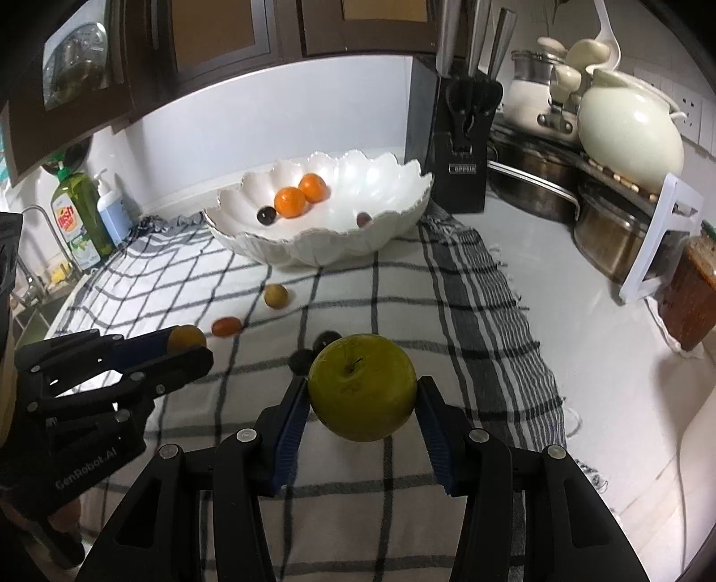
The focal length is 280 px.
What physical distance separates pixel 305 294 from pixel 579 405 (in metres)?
0.263

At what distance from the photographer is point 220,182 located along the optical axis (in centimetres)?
44.3

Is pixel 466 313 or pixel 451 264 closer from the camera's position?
pixel 466 313

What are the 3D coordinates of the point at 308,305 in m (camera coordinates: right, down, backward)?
(-0.049, -0.003, -0.252)

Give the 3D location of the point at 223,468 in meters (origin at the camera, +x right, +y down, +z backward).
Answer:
(-0.038, 0.044, -0.060)

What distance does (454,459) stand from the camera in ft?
0.226

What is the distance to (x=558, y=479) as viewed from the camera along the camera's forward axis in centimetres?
5.1

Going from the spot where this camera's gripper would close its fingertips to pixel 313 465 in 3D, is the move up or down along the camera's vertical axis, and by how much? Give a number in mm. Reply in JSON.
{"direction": "down", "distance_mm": 62}

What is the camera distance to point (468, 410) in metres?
0.169

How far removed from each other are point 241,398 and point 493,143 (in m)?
0.487

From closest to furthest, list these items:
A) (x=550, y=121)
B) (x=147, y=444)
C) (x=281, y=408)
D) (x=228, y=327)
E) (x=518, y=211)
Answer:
(x=281, y=408) → (x=147, y=444) → (x=228, y=327) → (x=550, y=121) → (x=518, y=211)

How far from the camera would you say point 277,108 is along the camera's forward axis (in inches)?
14.69

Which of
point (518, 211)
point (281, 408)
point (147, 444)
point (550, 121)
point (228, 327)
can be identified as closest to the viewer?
point (281, 408)

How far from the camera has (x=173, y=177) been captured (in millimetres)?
413

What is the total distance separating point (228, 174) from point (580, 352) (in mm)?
600

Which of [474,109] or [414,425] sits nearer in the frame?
[414,425]

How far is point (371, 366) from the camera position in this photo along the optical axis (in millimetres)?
104

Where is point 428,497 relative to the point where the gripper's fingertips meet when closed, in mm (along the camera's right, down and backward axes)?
(38, 74, -2)

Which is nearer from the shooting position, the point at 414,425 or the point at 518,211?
the point at 414,425

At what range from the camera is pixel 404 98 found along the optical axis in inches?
15.31

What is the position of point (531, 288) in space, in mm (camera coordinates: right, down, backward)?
(176, -21, -249)

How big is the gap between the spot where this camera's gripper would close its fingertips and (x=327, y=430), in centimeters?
6.3

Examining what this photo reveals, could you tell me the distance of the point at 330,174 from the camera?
41.2 cm

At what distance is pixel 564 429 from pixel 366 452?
14.1 cm

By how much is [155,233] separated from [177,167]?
0.140 m

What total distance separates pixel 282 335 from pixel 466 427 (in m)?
0.180

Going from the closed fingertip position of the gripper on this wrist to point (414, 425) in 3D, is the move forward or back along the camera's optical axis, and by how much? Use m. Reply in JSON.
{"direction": "forward", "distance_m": 0.037}
